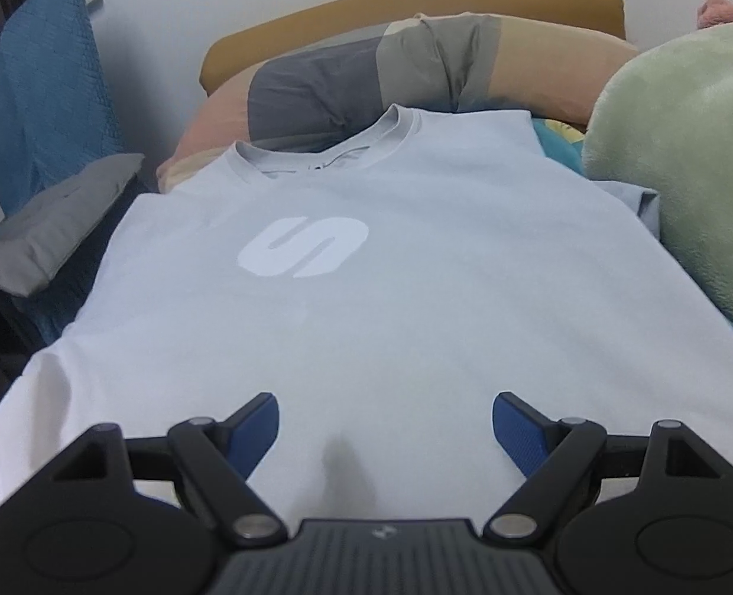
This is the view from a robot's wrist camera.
Operator: How do the pale blue T-shirt at pixel <379, 308> and the striped pillow at pixel <379, 71> compare, which is closer to the camera?
Robot: The pale blue T-shirt.
Operator: How do the spot at pixel <252, 265> and the spot at pixel <193, 127> compare, which is closer to the camera?
Robot: The spot at pixel <252, 265>.
Operator: How do the spot at pixel <408, 169> and the spot at pixel <552, 9> compare, which is closer to the camera?
Robot: The spot at pixel <408, 169>.
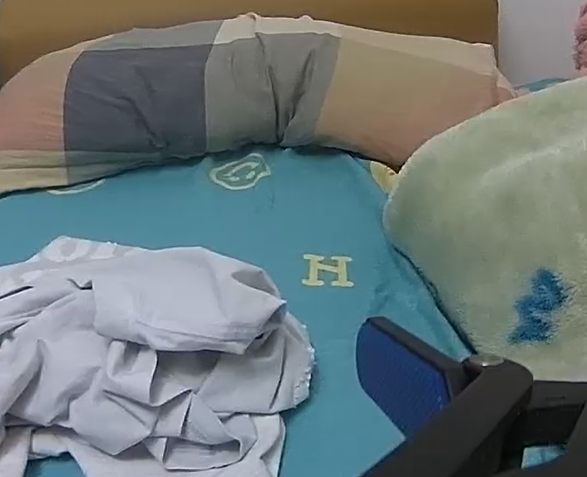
Operator: How do the sheet at pixel <186, 211> and the spot at pixel <578, 326> compare, which is closer to the camera?
Robot: The spot at pixel <578, 326>.
Operator: How do the spot at pixel <78, 138> and the spot at pixel <546, 123> compare, which is closer to the camera?
Robot: The spot at pixel <546, 123>.
Operator: How do the spot at pixel <483, 86> and the spot at pixel <542, 193> compare, which is closer to the camera?
Robot: The spot at pixel <542, 193>.
